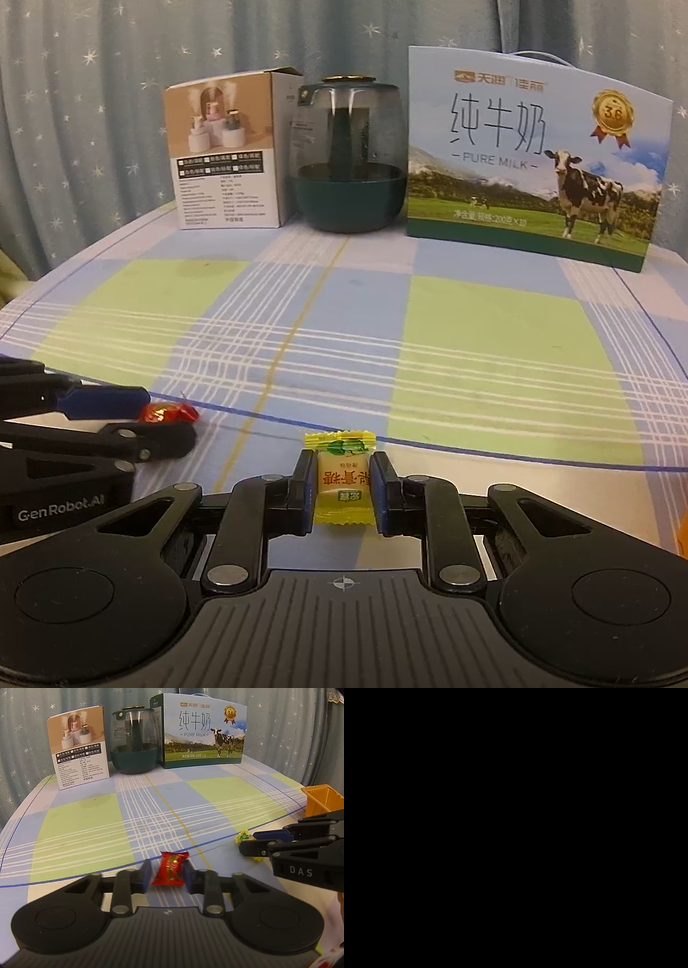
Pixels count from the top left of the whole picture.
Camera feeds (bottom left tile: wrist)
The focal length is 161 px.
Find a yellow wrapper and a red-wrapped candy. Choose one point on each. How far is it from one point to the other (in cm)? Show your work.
Yellow wrapper: pixel (242, 836), depth ≈ 18.3 cm
Red-wrapped candy: pixel (170, 869), depth ≈ 14.6 cm
Gap in the image plane ≈ 9.4 cm
Depth gap = 18.3 - 14.6 = 3.7 cm
Straight-line distance = sqrt(gap in the image plane^2 + depth gap^2) = sqrt(9.4^2 + 3.7^2) = 10.1 cm
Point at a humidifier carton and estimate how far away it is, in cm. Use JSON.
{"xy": [78, 750], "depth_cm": 29.4}
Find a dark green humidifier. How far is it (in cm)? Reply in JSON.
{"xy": [135, 744], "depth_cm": 33.7}
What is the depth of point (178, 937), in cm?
4.5
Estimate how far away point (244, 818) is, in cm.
24.0
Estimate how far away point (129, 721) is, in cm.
29.6
